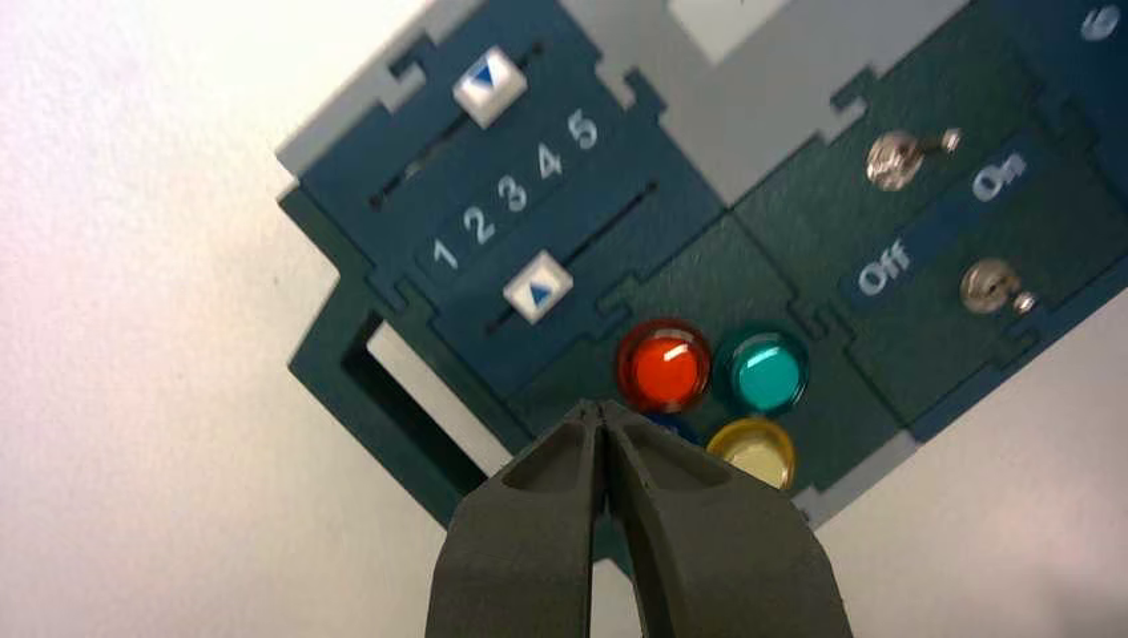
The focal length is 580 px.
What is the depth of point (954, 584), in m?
0.304
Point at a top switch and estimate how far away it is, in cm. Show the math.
Position in the image: (491, 85)
Endpoints: (465, 109), (512, 64)
Size in the image = √((512 − 465)² + (109 − 64)²) = 65 px
True size ≈ 2.0 cm
Distance from the camera = focal length × true size ÷ size in the image = 580 × 2.0 ÷ 65 = 17.8 cm
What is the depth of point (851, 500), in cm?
20.3
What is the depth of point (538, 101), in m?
0.180
